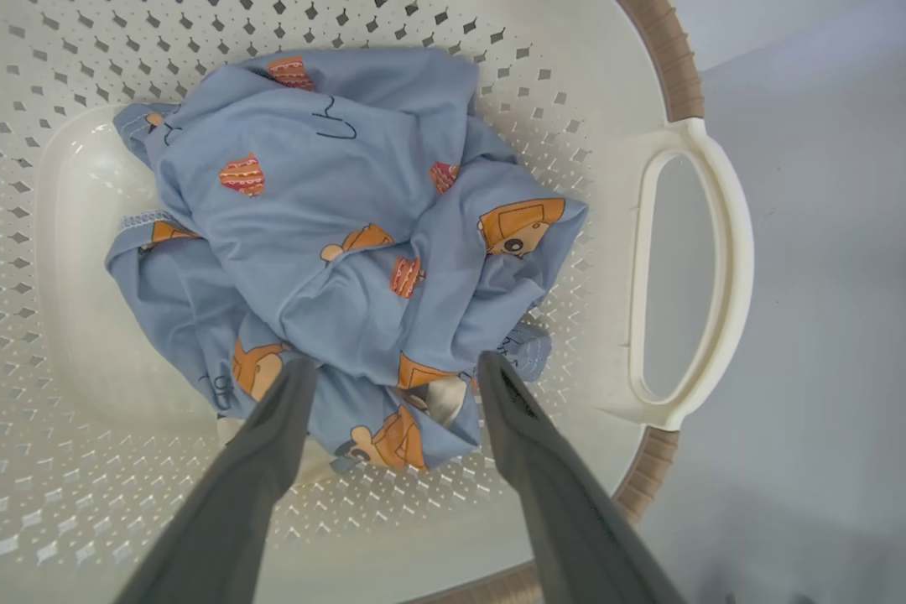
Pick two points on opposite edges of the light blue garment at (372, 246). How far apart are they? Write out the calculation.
Actual span ≈ 16.5 cm
Endpoints: (153, 169), (533, 304)
Apparent span = sqrt((533 - 153)^2 + (304 - 169)^2) = 403 px
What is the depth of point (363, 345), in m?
0.16
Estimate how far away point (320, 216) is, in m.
0.16
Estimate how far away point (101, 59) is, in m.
0.16
